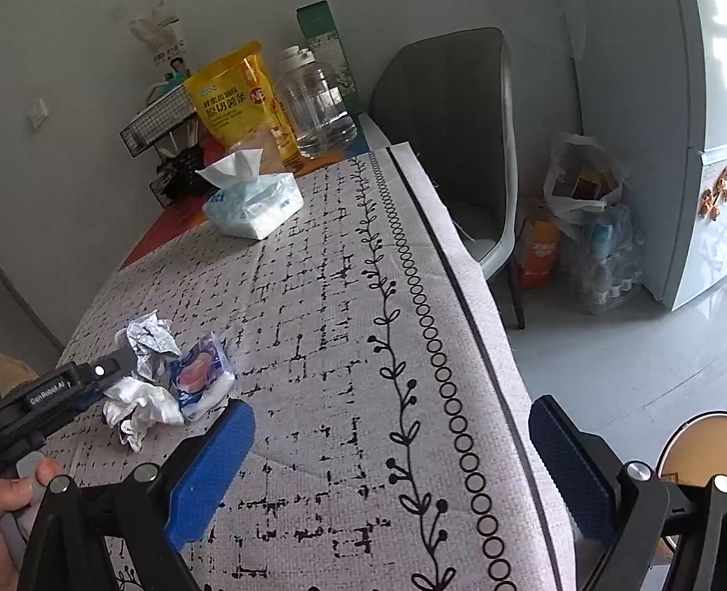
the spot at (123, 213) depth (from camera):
40.2 in
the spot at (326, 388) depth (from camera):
8.9 in
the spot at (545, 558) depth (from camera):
4.3 in
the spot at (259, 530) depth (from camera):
6.4 in
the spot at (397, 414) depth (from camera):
7.6 in
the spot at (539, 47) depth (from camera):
31.6 in
